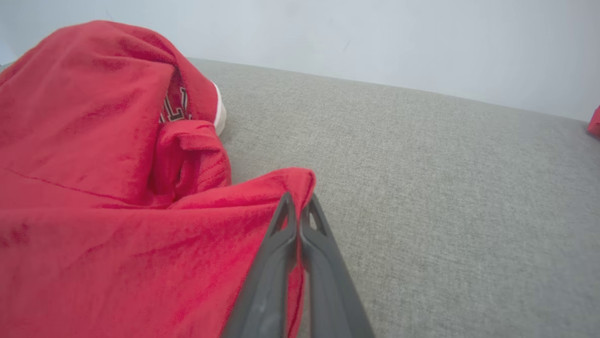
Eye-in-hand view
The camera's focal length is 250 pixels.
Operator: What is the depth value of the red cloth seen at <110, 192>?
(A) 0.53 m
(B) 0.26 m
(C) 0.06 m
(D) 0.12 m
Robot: (D)
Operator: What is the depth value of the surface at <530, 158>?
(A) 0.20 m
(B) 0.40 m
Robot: (A)
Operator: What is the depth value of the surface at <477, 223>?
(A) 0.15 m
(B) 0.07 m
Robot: (A)
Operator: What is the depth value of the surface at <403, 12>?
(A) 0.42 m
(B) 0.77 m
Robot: (A)
